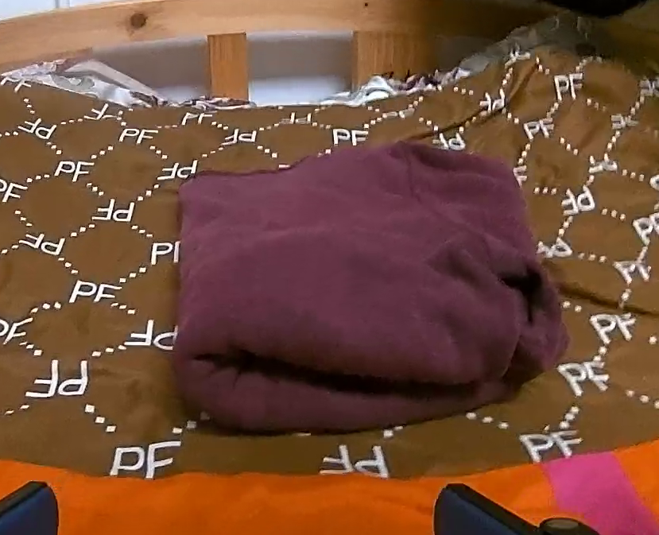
<question>what depth is pixel column 624, row 350 at</question>
<answer>13.9 inches</answer>
<question>Pixel column 564, row 441 — depth?</question>
<answer>10.9 inches</answer>
<question>Is the distance from the camera to pixel column 207, row 240 smaller than the distance from the camera to pixel column 477, row 415?</question>
<answer>no</answer>
<question>what is distance of pixel column 281, row 166 to the camera</question>
<answer>20.2 inches</answer>
<question>How far does pixel column 548, row 311 lie from the point of view of this shot?</question>
<answer>12.1 inches</answer>
<question>How far does the camera sit from pixel column 98, row 97?</question>
<answer>24.4 inches</answer>
<question>Measure the straight-line distance from pixel column 98, row 97 to pixel column 207, row 240.</question>
<answer>13.0 inches</answer>
